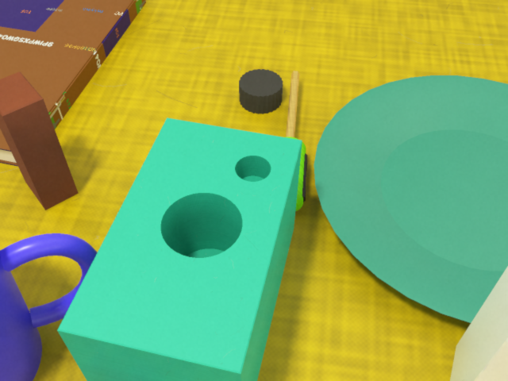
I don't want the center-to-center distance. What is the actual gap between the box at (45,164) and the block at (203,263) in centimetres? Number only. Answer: 6.8
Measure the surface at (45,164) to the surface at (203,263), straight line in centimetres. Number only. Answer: 14.4
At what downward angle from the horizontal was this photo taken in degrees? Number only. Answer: 49
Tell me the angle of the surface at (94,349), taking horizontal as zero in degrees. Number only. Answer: 90
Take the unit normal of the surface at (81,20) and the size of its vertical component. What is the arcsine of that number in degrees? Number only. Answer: 90
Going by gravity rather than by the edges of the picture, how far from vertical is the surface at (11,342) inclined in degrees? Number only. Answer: 4
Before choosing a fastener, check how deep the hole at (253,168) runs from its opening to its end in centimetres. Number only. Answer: 1.5
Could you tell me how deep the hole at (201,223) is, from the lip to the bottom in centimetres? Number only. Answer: 4.6
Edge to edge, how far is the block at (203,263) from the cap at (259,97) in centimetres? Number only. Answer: 9.8
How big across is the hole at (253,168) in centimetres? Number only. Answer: 1.7
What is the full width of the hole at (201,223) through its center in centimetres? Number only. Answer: 3.6
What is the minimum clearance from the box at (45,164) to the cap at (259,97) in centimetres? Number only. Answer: 13.5
